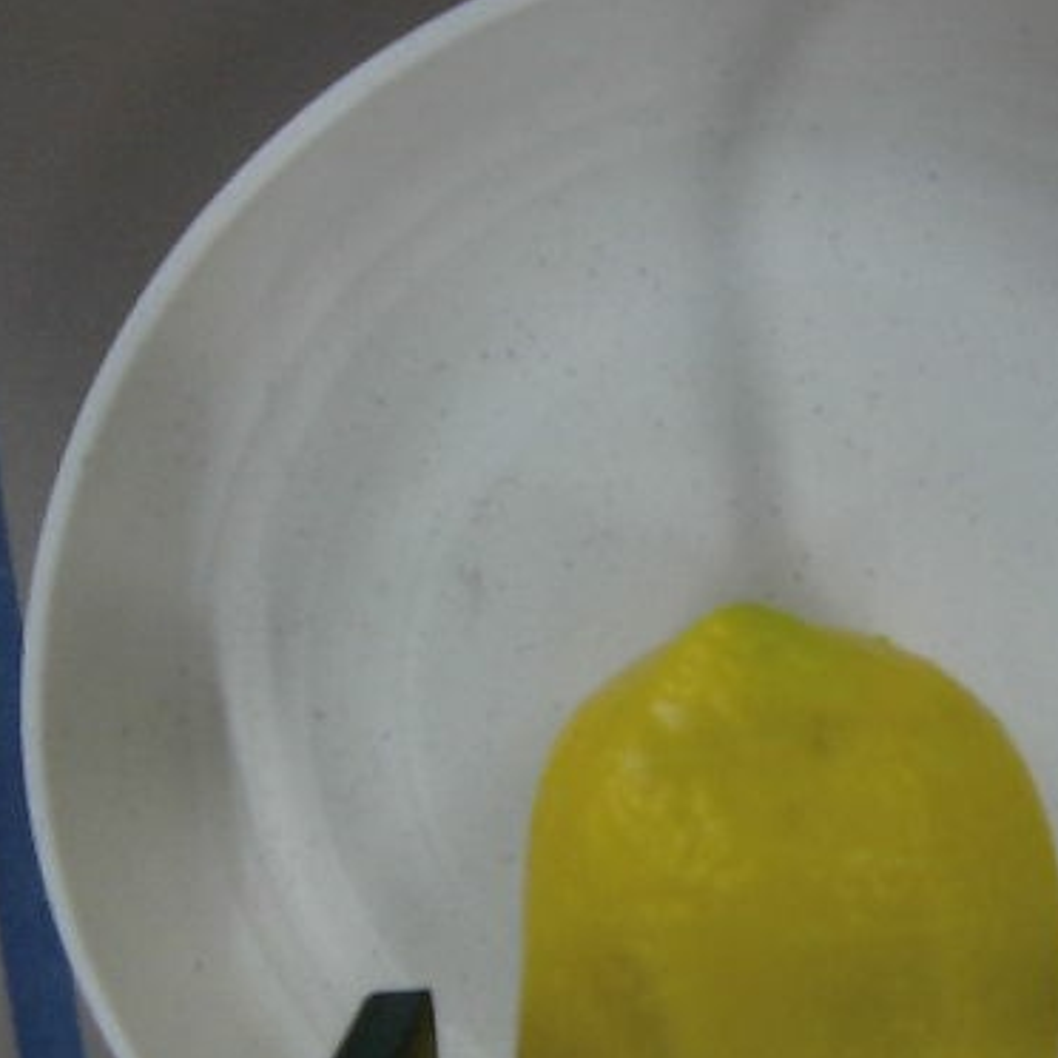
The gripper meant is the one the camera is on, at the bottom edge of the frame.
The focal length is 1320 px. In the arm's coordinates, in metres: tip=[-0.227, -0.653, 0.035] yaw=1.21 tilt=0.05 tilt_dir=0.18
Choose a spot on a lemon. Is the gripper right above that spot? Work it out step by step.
Lemon: pixel (792, 1011)
Where the gripper would land: (817, 1019)
Gap right in the image ≈ -0.005 m
Gap up in the image ≈ 0.014 m
Image right, in the arm's axes = (cos(yaw), sin(yaw)) = (cos(1.21), sin(1.21)) = (0.353, 0.936)
Image up, in the arm's axes = (-sin(yaw), cos(yaw)) = (-0.936, 0.353)
Move = gap right × image right + gap up × image up = -0.005 × (0.353, 0.936) + 0.014 × (-0.936, 0.353) = (-0.015, 0.000) m
Target = tip + move = (-0.227, -0.653) + (-0.015, 0.000) = (-0.242, -0.653) m
Distance to move = √((-0.015)² + 0.000²) = 0.015 m
Lined up (within 0.02 m)? 0.015 < 0.02, so yes
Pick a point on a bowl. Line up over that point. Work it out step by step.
Bowl: pixel (931, 282)
Where the gripper would land: (817, 1019)
Gap right in the image ≈ 0.018 m
Gap up in the image ≈ 0.089 m
Image right, in the arm's axes = (cos(yaw), sin(yaw)) = (cos(1.21), sin(1.21)) = (0.353, 0.936)
Image up, in the arm's axes = (-sin(yaw), cos(yaw)) = (-0.936, 0.353)
Move = gap right × image right + gap up × image up = 0.018 × (0.353, 0.936) + 0.089 × (-0.936, 0.353) = (-0.077, 0.048) m
Target = tip + move = (-0.227, -0.653) + (-0.077, 0.048) = (-0.304, -0.605) m
Distance to move = √((-0.077)² + 0.048²) = 0.091 m
Lined up before moving (within 0.02 m)? 0.091 ≥ 0.02, so no
